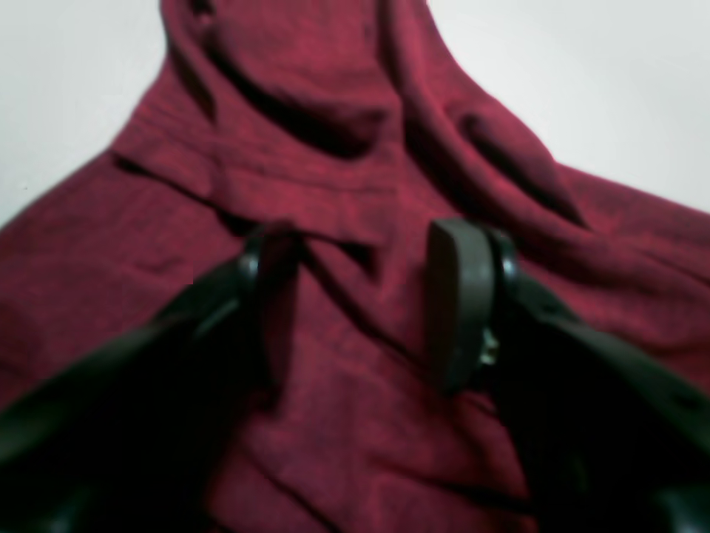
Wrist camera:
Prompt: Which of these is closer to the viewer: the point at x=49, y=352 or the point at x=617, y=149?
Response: the point at x=49, y=352

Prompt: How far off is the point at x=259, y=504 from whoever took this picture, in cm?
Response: ~11.0 centimeters

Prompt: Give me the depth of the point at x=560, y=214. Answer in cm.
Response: ~13.6 centimeters

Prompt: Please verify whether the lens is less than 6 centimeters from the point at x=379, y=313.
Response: no

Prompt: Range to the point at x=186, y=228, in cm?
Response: ~13.7 centimeters

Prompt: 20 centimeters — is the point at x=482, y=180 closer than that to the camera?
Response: yes

